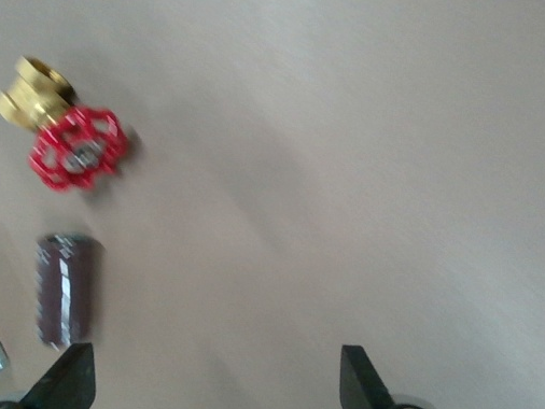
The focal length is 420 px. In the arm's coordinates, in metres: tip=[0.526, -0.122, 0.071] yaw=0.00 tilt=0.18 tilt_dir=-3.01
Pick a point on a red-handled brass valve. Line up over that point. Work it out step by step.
Red-handled brass valve: at (72, 144)
Going straight down, the gripper lands at: (249, 302)
Error right in the image ≈ -0.080 m
Error up in the image ≈ 0.090 m
Image right, in the arm's axes = (cos(yaw), sin(yaw)) = (cos(0.00), sin(0.00)) = (1.000, 0.000)
Image up, in the arm's axes = (-sin(yaw), cos(yaw)) = (0.000, 1.000)
Move = error right × image right + error up × image up = -0.080 × (1.000, 0.000) + 0.090 × (0.000, 1.000) = (-0.080, 0.090) m
New position = tip + move = (0.526, -0.122) + (-0.080, 0.090) = (0.446, -0.032) m
Length of the move = √((-0.080)² + 0.090²) = 0.120 m
Already lined up (within 0.02 m)? 0.120 ≥ 0.02, so no
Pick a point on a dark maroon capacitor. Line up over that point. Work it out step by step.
Dark maroon capacitor: at (66, 288)
Going straight down, the gripper lands at: (249, 302)
Error right in the image ≈ -0.104 m
Error up in the image ≈ 0.009 m
Image right, in the arm's axes = (cos(yaw), sin(yaw)) = (cos(0.00), sin(0.00)) = (1.000, 0.000)
Image up, in the arm's axes = (-sin(yaw), cos(yaw)) = (0.000, 1.000)
Move = error right × image right + error up × image up = -0.104 × (1.000, 0.000) + 0.009 × (0.000, 1.000) = (-0.104, 0.009) m
New position = tip + move = (0.526, -0.122) + (-0.104, 0.009) = (0.422, -0.113) m
Length of the move = √((-0.104)² + 0.009²) = 0.104 m
Already lined up (within 0.02 m)? 0.104 ≥ 0.02, so no
